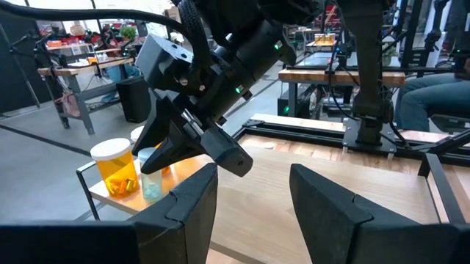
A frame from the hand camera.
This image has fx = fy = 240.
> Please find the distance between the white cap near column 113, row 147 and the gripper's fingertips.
9.3 in
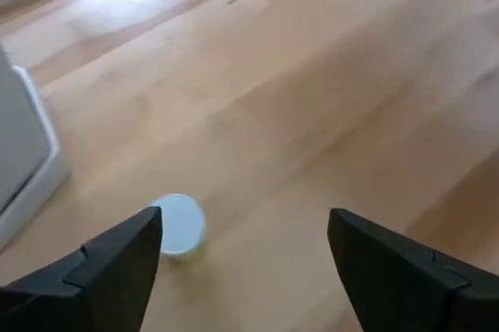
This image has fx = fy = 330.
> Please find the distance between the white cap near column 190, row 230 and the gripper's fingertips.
1.5 in
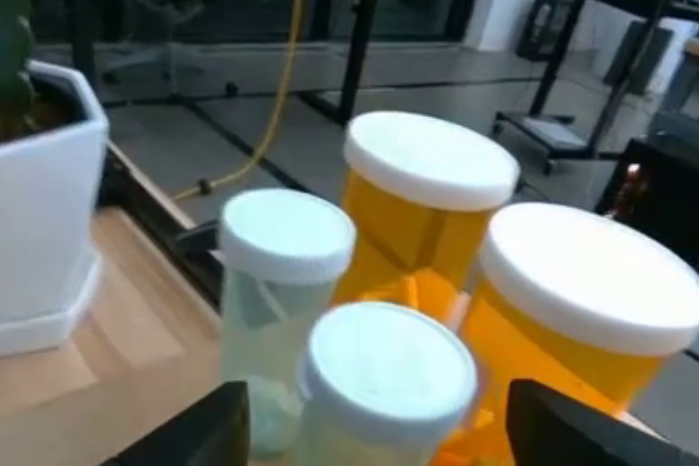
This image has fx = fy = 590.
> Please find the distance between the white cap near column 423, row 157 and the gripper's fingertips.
2.6 in
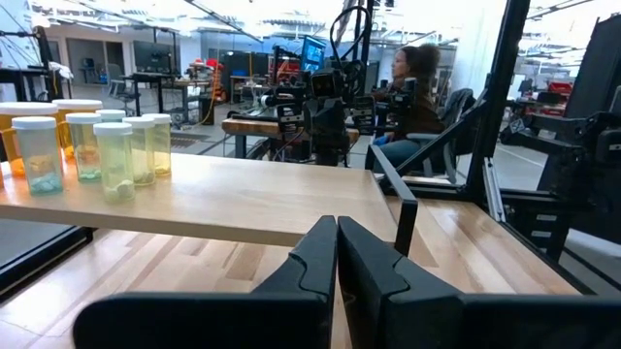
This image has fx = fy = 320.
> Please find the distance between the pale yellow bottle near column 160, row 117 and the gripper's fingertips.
10.7 in
